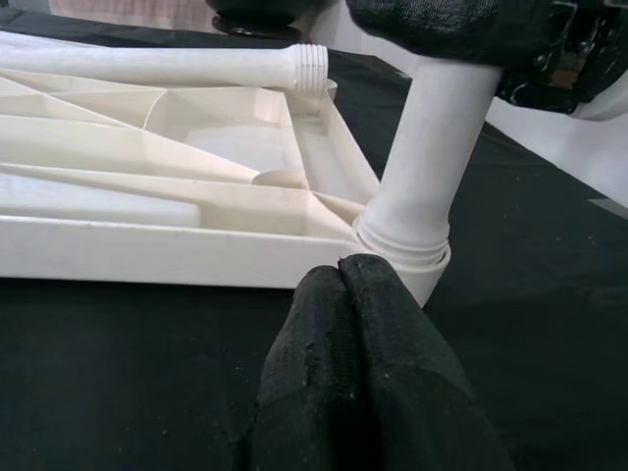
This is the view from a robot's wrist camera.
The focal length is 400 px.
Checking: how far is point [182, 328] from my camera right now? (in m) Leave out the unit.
0.200
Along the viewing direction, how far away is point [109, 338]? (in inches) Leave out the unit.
7.5
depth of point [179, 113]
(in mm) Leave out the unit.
339
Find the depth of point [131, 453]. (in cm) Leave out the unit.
15.1
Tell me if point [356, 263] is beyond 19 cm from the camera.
Nope
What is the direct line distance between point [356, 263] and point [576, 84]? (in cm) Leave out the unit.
13.8
